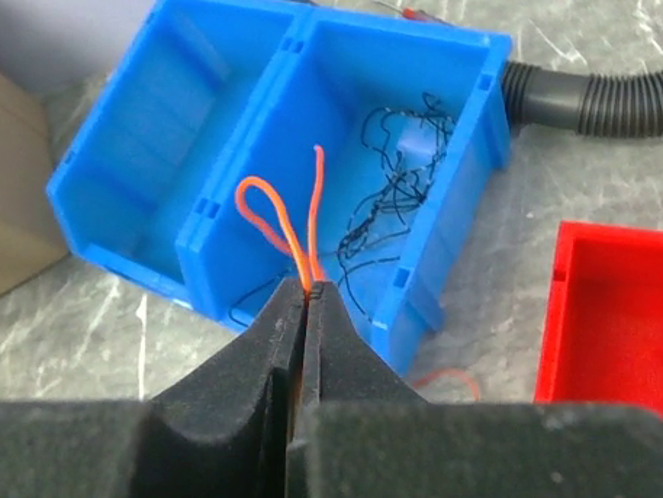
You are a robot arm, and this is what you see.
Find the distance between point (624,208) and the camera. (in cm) 44.5 cm
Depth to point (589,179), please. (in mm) 460 mm
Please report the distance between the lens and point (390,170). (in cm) 51.4 cm
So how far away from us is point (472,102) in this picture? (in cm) 38.9 cm
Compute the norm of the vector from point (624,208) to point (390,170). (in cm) 17.8 cm
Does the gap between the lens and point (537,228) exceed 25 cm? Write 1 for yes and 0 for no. 1
